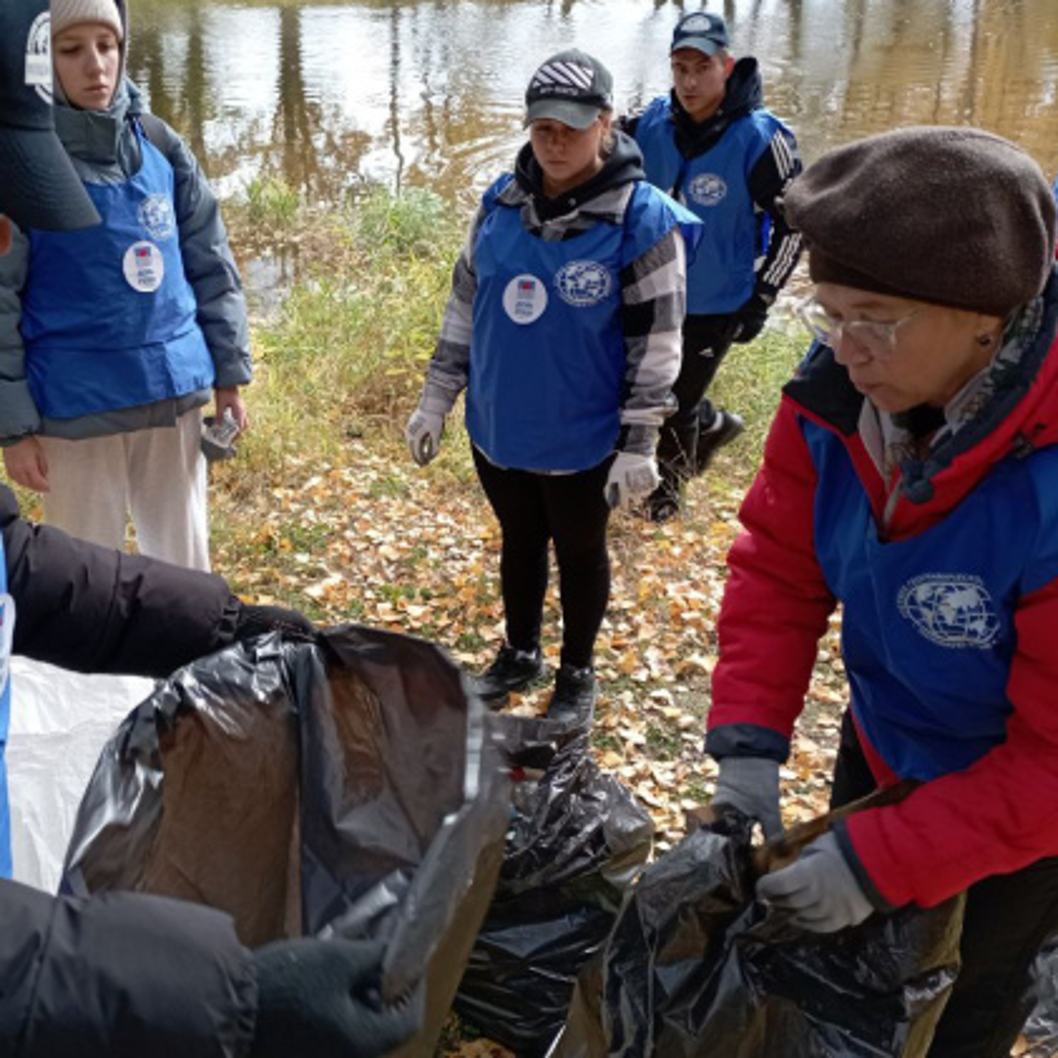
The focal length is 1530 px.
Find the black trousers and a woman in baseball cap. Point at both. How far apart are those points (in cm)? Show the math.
Black trousers: at (566, 536), depth ≈ 348.2 cm
Woman in baseball cap: at (559, 363), depth ≈ 329.4 cm
Gap across the image ≈ 37.7 cm
Depth gap = 348.2 − 329.4 = 18.8 cm
Distance = √(gap across the image² + depth gap²) = √(37.7² + 18.8²) = 42.1 cm
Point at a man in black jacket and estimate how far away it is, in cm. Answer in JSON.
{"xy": [732, 214], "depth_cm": 442.8}
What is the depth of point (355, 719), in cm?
213.7
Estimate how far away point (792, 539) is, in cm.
229.1
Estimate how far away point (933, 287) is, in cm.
190.7
